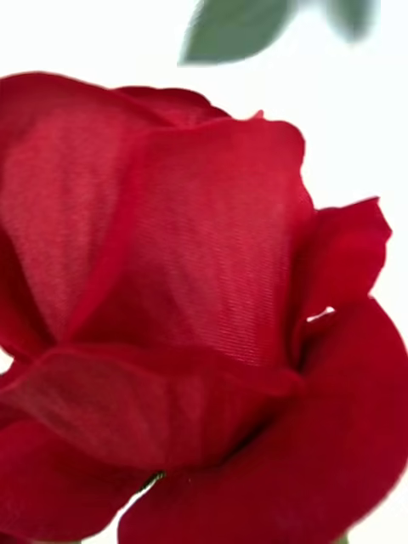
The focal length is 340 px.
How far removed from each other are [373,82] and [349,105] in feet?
0.054

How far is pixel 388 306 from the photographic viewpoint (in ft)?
0.567

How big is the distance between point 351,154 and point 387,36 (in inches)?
2.51

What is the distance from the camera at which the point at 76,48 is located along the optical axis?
0.646ft

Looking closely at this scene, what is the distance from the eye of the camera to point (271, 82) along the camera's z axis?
181 mm

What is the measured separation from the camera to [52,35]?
19.9 centimetres

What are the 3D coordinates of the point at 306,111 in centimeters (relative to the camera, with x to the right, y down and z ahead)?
(5.8, -8.7, 17.9)

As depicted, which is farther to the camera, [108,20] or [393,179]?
[108,20]

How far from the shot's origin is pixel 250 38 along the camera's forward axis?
0.180 metres

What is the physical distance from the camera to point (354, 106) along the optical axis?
0.576ft

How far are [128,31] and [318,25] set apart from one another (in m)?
0.107

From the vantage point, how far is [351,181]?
0.576 ft

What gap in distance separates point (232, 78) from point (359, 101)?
0.228 ft

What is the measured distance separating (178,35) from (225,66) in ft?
0.111

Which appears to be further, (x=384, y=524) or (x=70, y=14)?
(x=70, y=14)

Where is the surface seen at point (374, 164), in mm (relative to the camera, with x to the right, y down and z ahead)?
(92, -57, 174)

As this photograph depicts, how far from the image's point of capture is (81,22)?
197 millimetres

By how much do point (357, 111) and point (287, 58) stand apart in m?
0.048

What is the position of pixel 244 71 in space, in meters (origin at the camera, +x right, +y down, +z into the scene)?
(0.025, -0.112, 0.183)

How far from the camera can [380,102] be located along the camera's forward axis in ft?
0.570

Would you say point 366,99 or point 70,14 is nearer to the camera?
point 366,99
